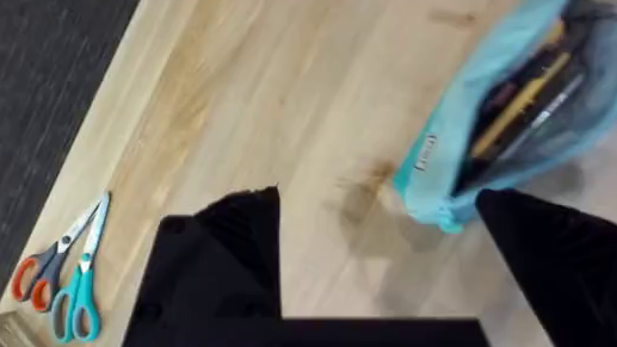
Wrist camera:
(1) Tell me the distance between the camera and the spot at x=307, y=79. Give it in cm. Reply in plain English.
Solution: The scene depth at the spot at x=307, y=79 is 48.6 cm.
(2) Give me the direct distance from the tan pen seen at x=520, y=97 to the table seen at x=261, y=80. Give it in cm. Reply in plain English.
Solution: A string stretched from the tan pen seen at x=520, y=97 to the table seen at x=261, y=80 would measure 26.9 cm.
(3) Of the spot at x=44, y=107 and the table seen at x=261, y=80, is the latter farther from the camera?
Solution: No
